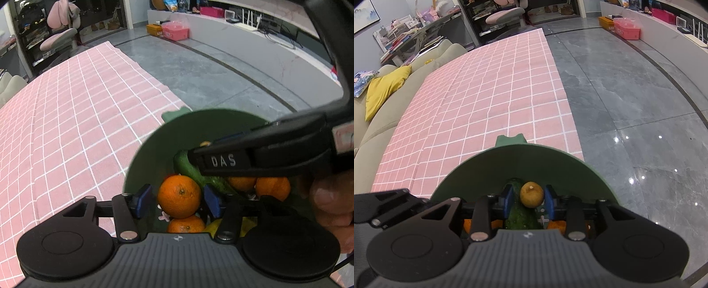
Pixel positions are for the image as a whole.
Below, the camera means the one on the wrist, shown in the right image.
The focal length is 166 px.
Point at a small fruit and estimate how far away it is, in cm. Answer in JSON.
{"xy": [531, 194], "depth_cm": 13.9}
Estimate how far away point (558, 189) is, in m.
0.172
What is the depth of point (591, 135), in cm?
72.5
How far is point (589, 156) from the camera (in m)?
0.671
